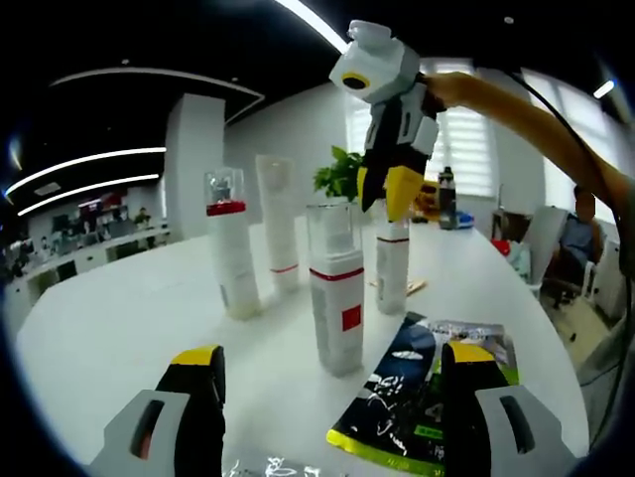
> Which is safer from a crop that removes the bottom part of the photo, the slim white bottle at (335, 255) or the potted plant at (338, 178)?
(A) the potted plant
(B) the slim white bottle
A
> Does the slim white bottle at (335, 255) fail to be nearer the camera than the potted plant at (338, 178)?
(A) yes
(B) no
B
